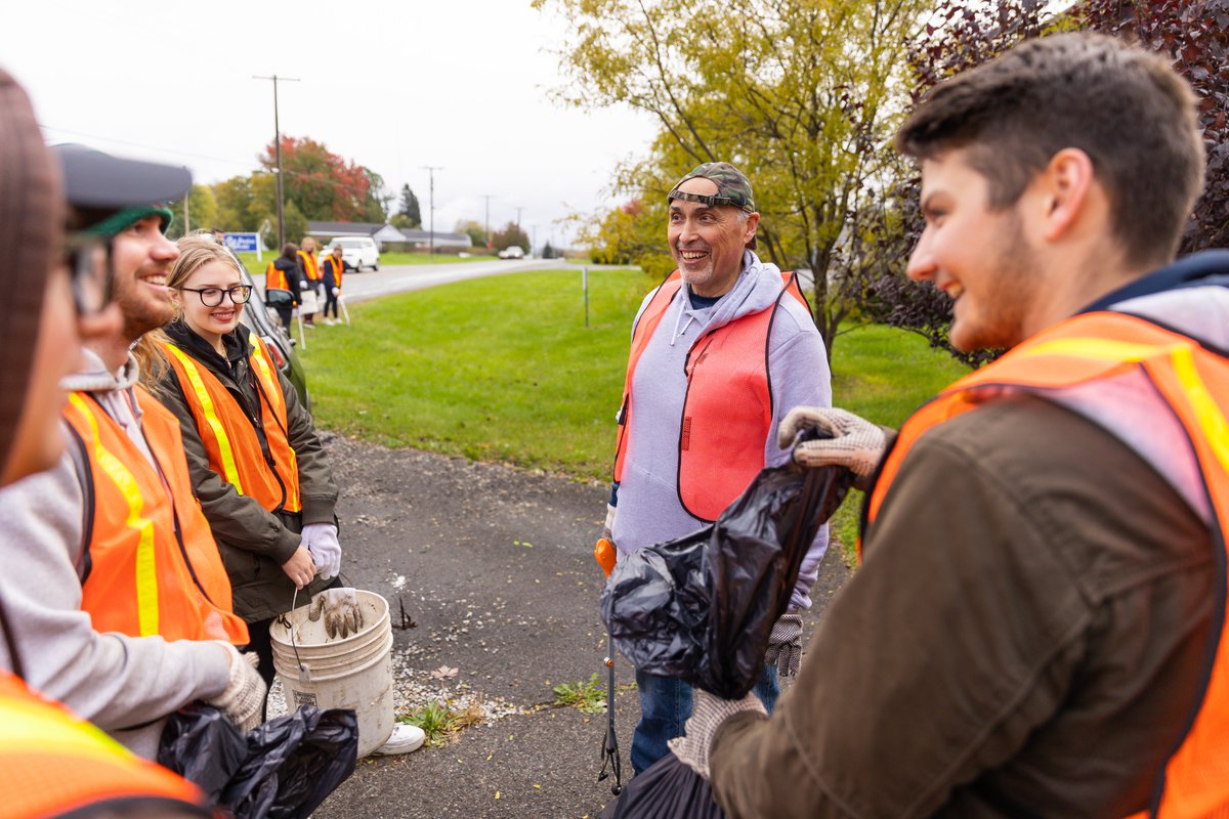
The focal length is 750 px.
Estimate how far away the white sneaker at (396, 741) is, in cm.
343.9
